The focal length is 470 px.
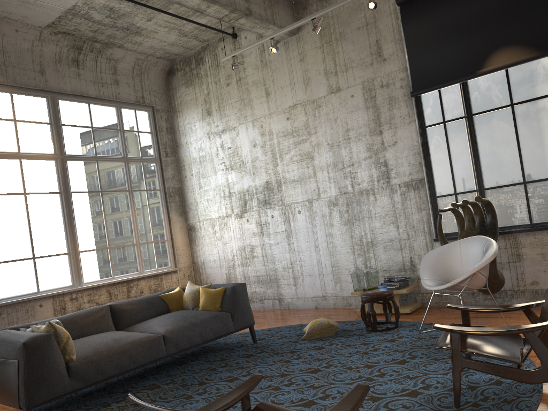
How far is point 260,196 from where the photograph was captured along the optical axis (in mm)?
8782

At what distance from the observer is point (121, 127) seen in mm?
9137

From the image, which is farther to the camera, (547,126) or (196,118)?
(196,118)

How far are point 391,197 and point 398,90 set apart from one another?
1.59 metres

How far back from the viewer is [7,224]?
7293mm

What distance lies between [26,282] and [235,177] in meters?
3.99

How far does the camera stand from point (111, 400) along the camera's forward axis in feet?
15.5

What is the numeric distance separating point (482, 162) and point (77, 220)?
21.4 ft

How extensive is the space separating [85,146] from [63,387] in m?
5.34

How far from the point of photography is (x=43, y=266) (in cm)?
764

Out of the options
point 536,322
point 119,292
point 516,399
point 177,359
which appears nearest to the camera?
point 516,399

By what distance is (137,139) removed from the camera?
30.9 ft

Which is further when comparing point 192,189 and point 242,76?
point 192,189

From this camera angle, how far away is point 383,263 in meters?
7.38

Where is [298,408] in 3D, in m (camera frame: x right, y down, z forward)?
(0.19, 1.50, 3.79)

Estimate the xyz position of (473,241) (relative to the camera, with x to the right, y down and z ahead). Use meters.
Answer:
(2.29, 0.24, 5.46)

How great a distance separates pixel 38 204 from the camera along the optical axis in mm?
7716

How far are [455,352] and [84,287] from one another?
6.43 metres

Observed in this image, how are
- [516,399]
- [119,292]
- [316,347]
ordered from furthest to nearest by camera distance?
[119,292] → [316,347] → [516,399]

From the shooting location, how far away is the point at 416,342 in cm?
517

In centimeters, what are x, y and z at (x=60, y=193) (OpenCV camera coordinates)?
(-361, -46, 802)

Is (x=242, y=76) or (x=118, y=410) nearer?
(x=118, y=410)

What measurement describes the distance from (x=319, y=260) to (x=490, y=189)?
2929 mm
